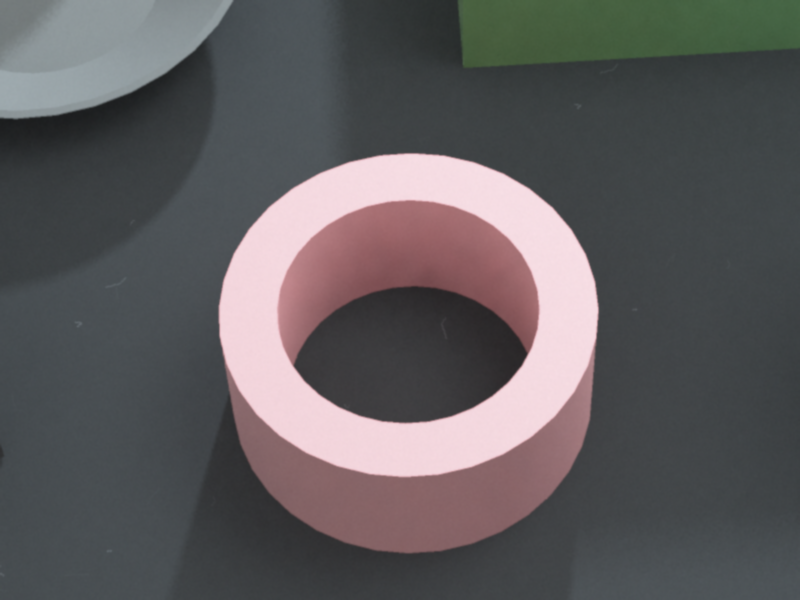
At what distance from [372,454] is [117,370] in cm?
11.0

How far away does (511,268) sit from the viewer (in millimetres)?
732

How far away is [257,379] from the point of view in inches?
27.47

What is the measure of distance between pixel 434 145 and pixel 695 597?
7.02 inches

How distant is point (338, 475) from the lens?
687 mm

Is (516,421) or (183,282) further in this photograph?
(183,282)

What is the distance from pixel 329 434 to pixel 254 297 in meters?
0.051

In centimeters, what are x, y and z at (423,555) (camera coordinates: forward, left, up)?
(72.0, -0.7, -7.5)

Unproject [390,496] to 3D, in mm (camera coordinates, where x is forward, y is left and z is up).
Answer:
(691, 3, -55)

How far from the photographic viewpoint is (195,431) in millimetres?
744

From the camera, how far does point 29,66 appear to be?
0.815 m

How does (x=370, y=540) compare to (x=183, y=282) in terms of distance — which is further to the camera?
(x=183, y=282)

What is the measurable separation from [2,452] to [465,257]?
15.2cm

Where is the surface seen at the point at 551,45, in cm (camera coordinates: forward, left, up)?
(80.7, -5.0, 8.4)

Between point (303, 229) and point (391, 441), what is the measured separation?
7.6 centimetres

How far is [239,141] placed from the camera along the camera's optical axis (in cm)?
80.1

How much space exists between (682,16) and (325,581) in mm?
223

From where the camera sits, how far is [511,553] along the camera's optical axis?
2.361 ft

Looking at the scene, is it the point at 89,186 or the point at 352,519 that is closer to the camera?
the point at 352,519

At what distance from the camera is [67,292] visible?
2.533 feet

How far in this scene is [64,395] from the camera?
2.468ft
